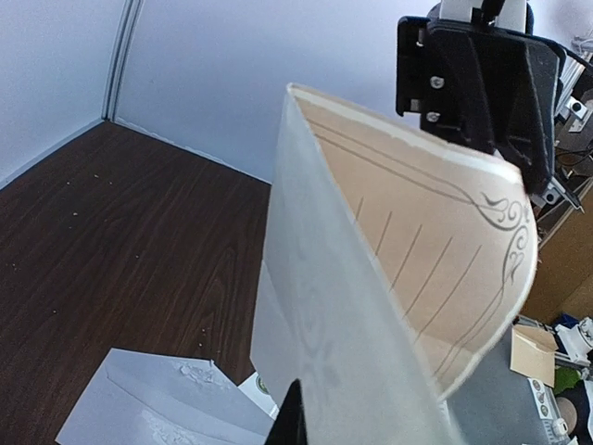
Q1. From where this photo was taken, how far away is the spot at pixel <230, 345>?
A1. 376 mm

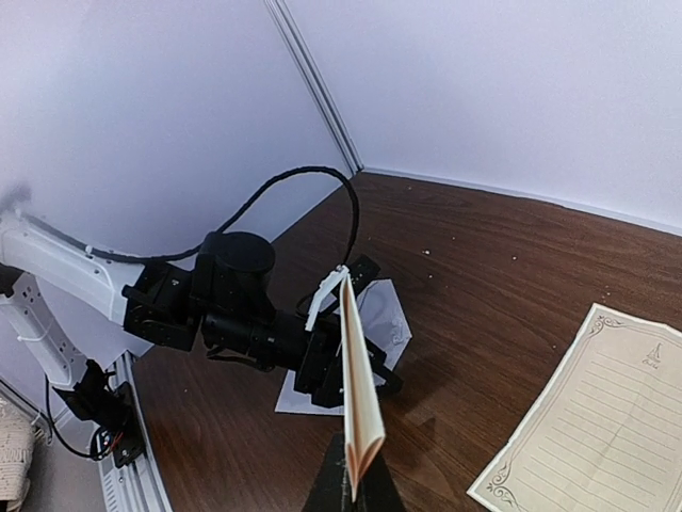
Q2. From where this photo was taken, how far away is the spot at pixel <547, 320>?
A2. 369 mm

